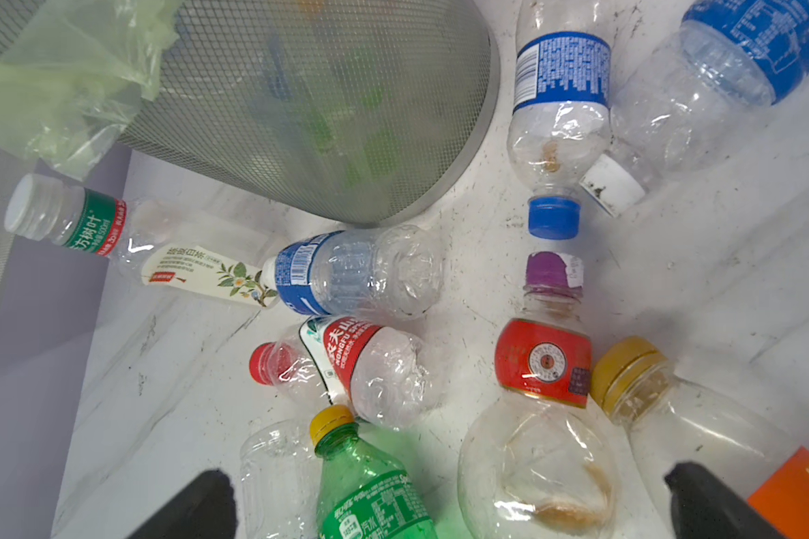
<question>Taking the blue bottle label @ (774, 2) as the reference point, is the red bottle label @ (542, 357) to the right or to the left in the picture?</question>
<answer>left</answer>
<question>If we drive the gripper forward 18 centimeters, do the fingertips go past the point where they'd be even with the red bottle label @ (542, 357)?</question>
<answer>yes</answer>
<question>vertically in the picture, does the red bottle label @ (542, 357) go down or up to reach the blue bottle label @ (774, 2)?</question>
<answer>up</answer>
